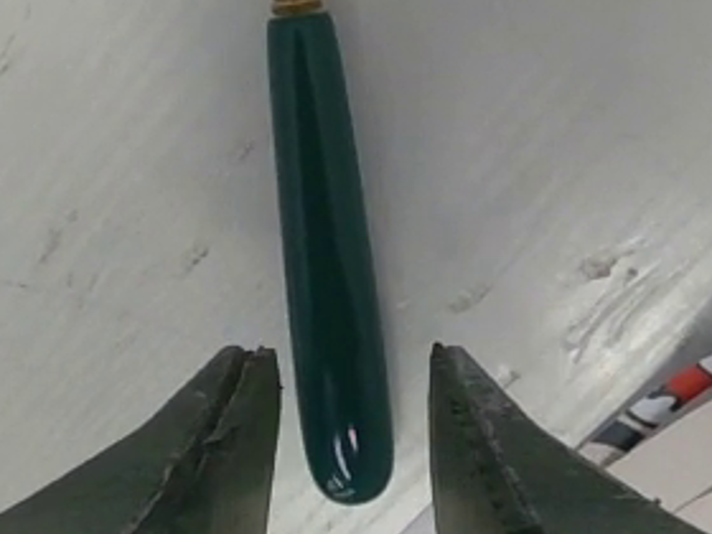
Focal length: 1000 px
the depth at the spot at (705,242), in cm? Answer in JSON. Answer: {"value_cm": 16.4}
Can you tell if the spot at (558,130) is more than 7.4 cm away from the camera? Answer in JSON. Answer: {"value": true}
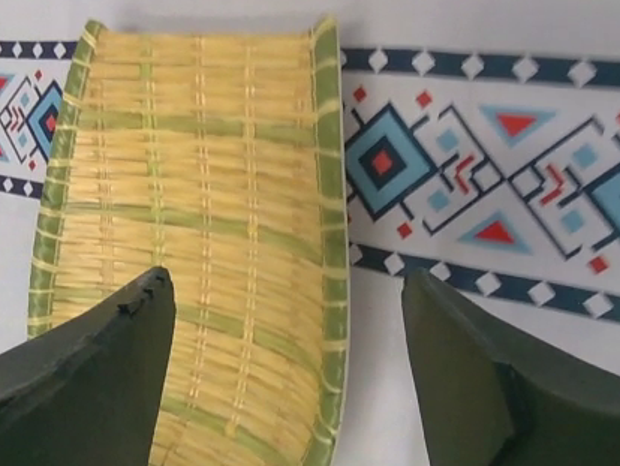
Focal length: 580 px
the depth at the spot at (30,462), in cm? Answer in JSON. Answer: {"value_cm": 6.8}
Can you tell if the spot at (538,39) is more than 30 cm away from the camera? Answer in JSON. Answer: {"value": false}
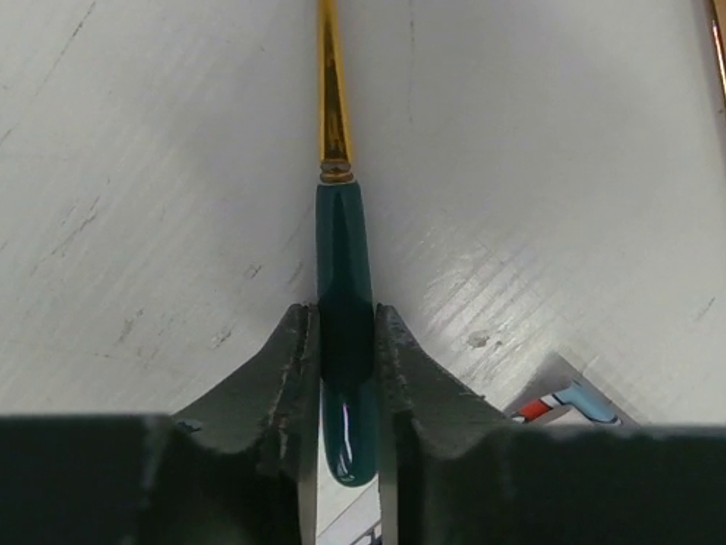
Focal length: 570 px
the depth at the spot at (83,84), in cm? Answer in JSON. Answer: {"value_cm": 13.2}
Can you tell if the spot at (367,143) is more than 30 cm away from the camera? Answer in JSON. Answer: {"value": false}
